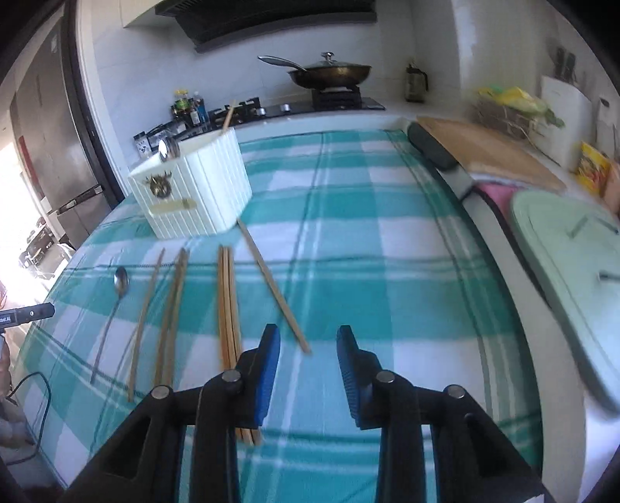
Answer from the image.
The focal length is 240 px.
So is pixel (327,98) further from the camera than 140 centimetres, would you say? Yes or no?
no
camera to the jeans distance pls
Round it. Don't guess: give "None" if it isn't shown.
None
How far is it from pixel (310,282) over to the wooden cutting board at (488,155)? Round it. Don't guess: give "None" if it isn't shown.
33 centimetres
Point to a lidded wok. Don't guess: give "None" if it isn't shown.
(329,74)
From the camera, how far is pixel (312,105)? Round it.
76 centimetres
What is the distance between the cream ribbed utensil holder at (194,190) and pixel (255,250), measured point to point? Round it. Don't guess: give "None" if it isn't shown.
12 centimetres
